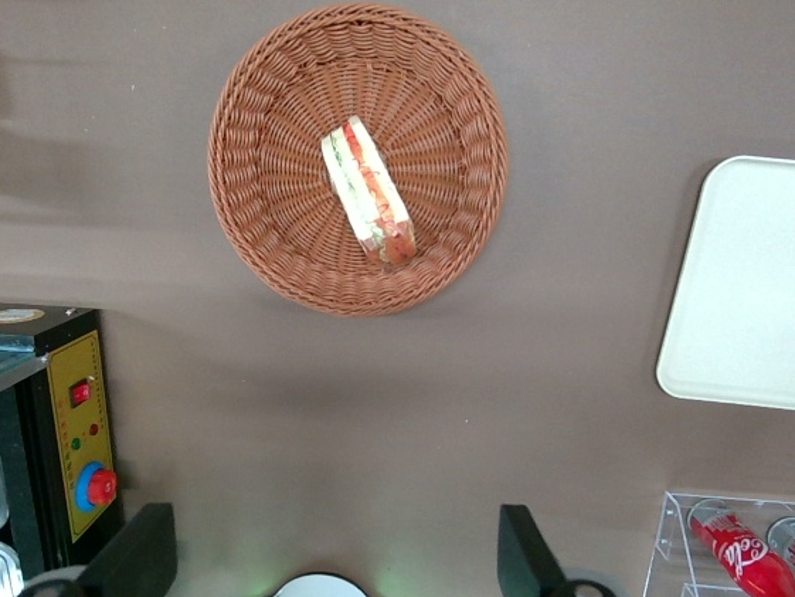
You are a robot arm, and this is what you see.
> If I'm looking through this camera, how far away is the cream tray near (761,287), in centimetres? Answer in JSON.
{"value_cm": 59.0}
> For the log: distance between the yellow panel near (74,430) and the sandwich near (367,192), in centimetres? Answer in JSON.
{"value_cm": 42.2}
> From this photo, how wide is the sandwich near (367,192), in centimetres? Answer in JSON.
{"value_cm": 4.9}
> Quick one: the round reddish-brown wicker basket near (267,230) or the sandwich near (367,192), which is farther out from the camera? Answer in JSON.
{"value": "round reddish-brown wicker basket"}
